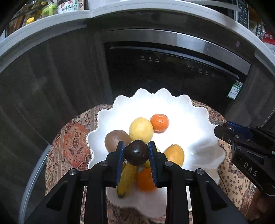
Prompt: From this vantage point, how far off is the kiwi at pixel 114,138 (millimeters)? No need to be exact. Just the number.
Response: 192

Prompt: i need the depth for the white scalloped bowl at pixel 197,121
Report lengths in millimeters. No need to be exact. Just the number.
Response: 237

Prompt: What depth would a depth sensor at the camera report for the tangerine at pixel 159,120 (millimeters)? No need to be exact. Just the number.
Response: 238

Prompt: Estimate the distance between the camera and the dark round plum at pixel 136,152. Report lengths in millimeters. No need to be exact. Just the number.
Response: 104

